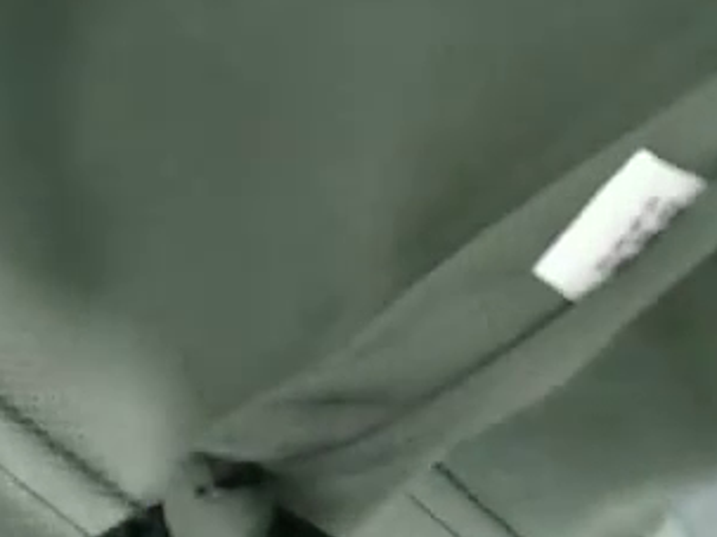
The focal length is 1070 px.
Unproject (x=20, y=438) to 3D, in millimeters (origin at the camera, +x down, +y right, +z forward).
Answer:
(21, -43, 131)

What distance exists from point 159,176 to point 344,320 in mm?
30

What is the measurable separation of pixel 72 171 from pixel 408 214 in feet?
0.142

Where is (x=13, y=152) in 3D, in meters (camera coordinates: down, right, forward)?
(-0.014, -0.042, 0.128)

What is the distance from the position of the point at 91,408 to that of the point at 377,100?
54 mm

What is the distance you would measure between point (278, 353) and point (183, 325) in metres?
0.013

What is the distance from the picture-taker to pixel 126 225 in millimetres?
134

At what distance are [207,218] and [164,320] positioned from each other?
0.56 inches

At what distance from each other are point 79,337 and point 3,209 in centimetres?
1.8

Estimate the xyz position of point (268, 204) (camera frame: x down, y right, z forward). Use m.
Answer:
(-0.008, -0.012, 0.138)

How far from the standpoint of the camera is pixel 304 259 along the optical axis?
0.139m

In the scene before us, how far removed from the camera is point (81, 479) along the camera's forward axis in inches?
5.25

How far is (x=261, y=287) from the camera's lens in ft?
0.456

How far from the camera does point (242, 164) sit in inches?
5.38

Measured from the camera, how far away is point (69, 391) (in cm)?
13.2

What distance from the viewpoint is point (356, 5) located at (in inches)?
5.35

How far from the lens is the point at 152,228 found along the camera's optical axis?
5.30 inches

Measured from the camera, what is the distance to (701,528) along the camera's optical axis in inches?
7.04
